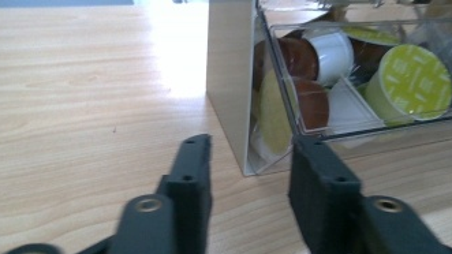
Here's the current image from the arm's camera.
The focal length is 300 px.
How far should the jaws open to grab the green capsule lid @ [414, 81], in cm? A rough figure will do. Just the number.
5
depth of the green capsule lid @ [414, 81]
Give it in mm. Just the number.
192
